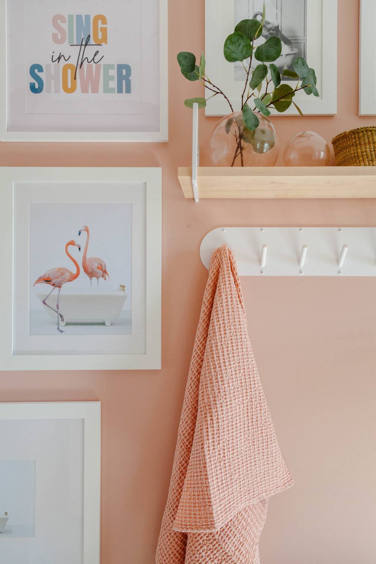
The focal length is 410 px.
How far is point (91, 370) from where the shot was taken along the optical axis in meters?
0.95

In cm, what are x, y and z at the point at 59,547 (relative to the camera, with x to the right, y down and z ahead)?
(-29, 60, 92)

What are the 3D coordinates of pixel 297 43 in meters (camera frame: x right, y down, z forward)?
(0.25, -0.54, 0.92)

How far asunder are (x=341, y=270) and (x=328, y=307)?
0.09 m

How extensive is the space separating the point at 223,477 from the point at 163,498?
0.76ft

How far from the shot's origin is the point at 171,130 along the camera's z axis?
0.95m

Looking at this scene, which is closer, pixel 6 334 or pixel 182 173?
pixel 182 173

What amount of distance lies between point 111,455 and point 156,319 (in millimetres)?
331

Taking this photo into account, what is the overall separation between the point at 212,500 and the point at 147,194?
647mm

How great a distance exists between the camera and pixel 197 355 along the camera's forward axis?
87 centimetres

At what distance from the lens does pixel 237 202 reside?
95 cm

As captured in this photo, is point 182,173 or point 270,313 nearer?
point 182,173

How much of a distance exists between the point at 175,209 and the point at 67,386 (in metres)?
0.48

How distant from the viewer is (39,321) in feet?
3.09

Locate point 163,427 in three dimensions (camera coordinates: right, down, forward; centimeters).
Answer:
(-6, 34, 94)

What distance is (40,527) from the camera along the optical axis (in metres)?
0.92

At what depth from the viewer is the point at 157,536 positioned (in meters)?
0.93

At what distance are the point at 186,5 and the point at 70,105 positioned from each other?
0.35 m

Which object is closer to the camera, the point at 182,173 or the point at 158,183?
the point at 182,173

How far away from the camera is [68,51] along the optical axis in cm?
94

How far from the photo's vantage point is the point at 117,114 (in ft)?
3.08
